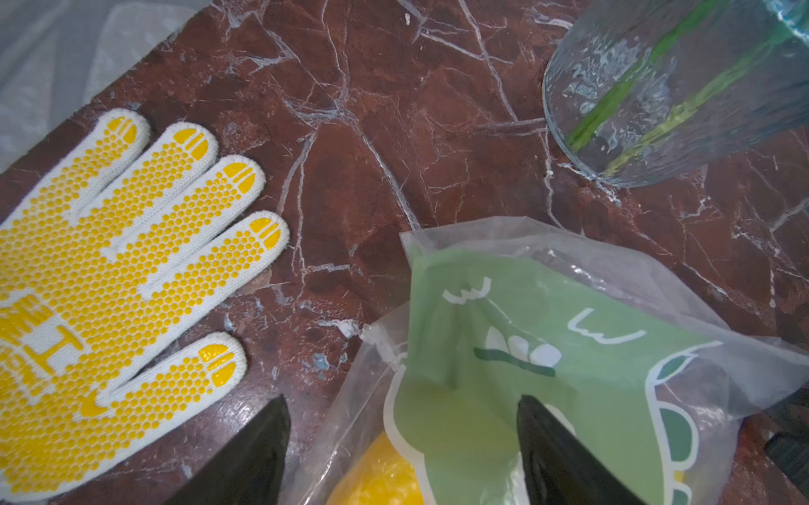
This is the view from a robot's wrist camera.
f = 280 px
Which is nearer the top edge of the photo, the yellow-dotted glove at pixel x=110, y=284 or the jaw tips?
the yellow-dotted glove at pixel x=110, y=284

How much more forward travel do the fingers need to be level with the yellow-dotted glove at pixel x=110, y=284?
0.065 m

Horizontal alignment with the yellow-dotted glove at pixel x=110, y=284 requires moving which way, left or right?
left

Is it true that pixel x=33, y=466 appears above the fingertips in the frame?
no

